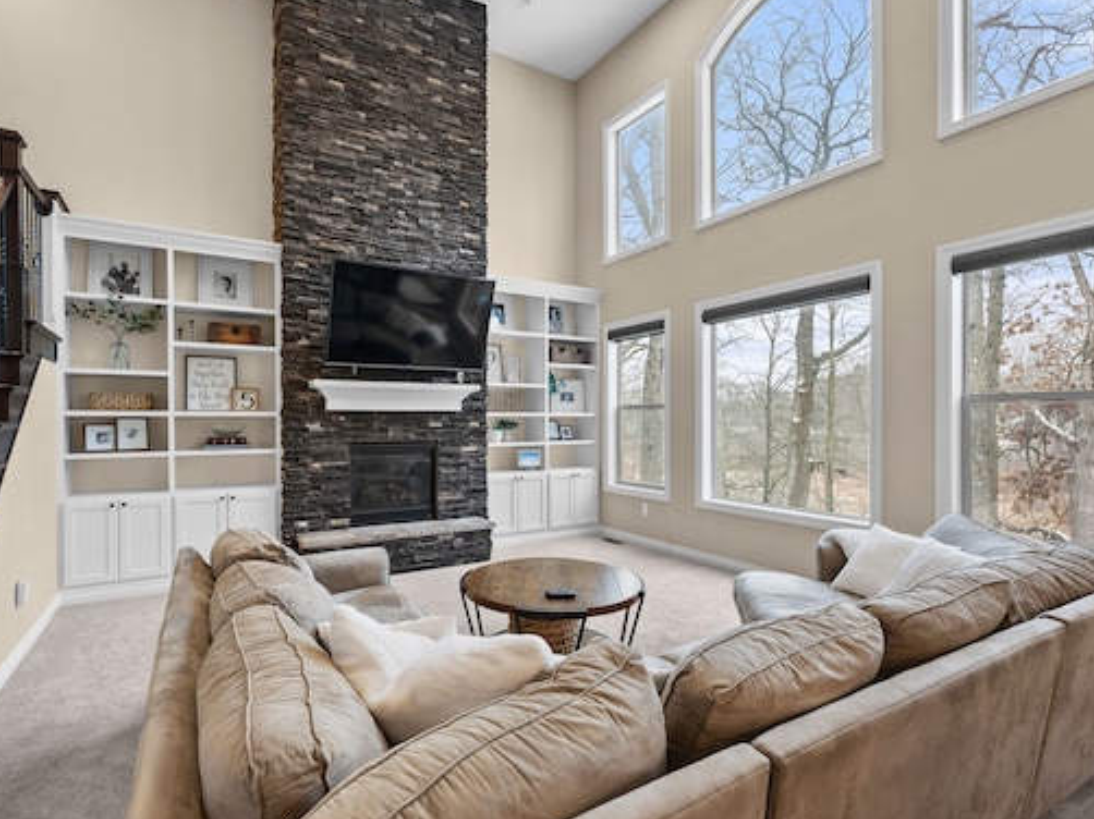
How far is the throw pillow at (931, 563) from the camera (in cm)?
241.4
